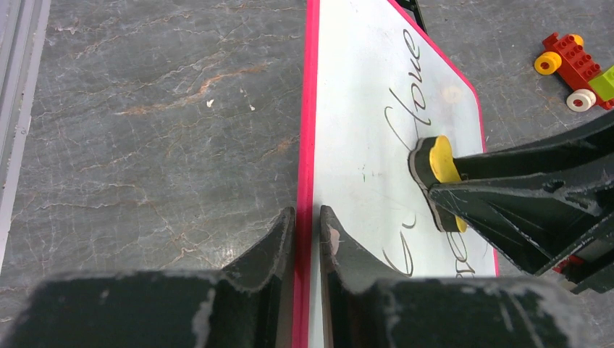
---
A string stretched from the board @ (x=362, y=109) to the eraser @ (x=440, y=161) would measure 0.074 meters.
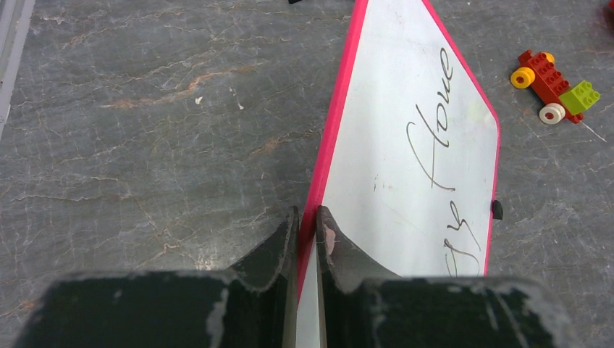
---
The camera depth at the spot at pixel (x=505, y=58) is 0.455 meters.
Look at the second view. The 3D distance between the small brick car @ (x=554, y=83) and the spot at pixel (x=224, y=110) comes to 0.441 meters.
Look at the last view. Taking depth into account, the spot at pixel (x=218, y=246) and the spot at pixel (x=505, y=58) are 0.471 meters apart.
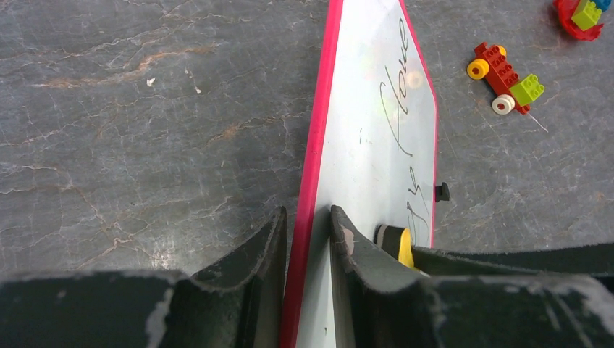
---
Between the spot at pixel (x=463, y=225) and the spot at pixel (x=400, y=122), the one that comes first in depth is the spot at pixel (x=400, y=122).
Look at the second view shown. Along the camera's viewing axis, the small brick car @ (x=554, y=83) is 0.425 meters out.
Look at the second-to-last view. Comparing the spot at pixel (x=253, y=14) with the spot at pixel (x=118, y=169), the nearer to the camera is the spot at pixel (x=118, y=169).
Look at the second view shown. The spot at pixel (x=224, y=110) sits 0.356 meters from the camera.
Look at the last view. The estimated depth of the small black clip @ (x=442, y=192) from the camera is 0.381 meters.
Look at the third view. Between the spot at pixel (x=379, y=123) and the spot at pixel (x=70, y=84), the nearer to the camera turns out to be the spot at pixel (x=379, y=123).
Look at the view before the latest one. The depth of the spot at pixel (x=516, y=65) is 0.456 meters.
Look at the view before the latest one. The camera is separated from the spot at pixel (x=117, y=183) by 0.317 meters.
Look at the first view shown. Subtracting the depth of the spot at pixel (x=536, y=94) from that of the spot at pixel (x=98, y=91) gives -0.071 meters.
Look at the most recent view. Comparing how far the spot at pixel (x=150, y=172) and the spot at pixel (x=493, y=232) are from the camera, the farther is the spot at pixel (x=493, y=232).
